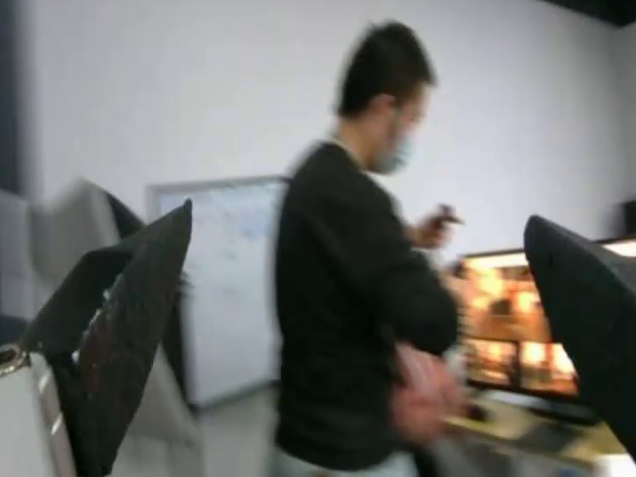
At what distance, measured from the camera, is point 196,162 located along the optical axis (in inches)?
104.09

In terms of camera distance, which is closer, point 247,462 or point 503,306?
point 503,306

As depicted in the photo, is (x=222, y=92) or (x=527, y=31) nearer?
(x=222, y=92)

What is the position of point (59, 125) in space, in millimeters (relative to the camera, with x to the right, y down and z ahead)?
(-1389, -456, 2330)

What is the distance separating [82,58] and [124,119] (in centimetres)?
32.7

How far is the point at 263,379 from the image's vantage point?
2.614 m

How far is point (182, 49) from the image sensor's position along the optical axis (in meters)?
2.673

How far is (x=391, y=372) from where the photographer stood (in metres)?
1.078

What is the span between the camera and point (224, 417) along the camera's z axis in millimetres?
2568

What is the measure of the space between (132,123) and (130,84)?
6.93 inches

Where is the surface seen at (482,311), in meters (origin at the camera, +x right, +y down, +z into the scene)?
(0.632, 0.212, 1.665)

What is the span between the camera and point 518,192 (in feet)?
13.191

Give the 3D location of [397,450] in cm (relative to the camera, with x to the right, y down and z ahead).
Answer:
(19.7, 39.6, 108.1)

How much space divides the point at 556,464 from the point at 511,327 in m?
0.357

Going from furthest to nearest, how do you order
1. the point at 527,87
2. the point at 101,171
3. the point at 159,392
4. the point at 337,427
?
the point at 527,87, the point at 101,171, the point at 159,392, the point at 337,427

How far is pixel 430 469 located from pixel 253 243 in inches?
55.35

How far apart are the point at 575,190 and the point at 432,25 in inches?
79.43

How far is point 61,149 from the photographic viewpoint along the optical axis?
7.638ft

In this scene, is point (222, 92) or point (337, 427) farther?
point (222, 92)

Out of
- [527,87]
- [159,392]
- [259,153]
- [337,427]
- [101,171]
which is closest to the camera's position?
[337,427]

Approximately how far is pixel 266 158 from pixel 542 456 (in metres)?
2.017

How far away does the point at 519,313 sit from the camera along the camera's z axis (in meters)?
1.519

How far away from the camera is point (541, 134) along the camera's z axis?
162.20 inches
